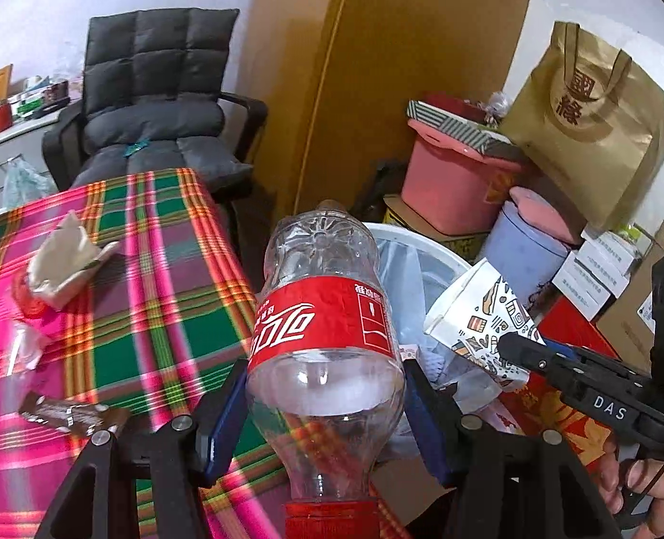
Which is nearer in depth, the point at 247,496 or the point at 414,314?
The point at 247,496

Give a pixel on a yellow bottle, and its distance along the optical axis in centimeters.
No yellow bottle visible

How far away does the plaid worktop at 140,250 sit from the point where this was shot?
Approximately 24.0 centimetres

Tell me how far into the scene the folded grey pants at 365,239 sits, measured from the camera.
Can't see any folded grey pants

